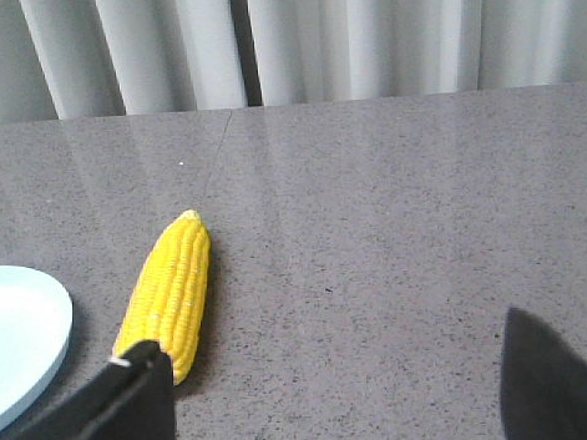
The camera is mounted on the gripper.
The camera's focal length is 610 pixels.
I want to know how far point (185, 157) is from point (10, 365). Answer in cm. Just about 30 cm.
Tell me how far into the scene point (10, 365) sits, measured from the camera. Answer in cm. Its depth is about 43 cm.
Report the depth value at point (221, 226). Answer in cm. Point (221, 226) sits about 56 cm away.
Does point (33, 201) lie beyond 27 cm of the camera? yep
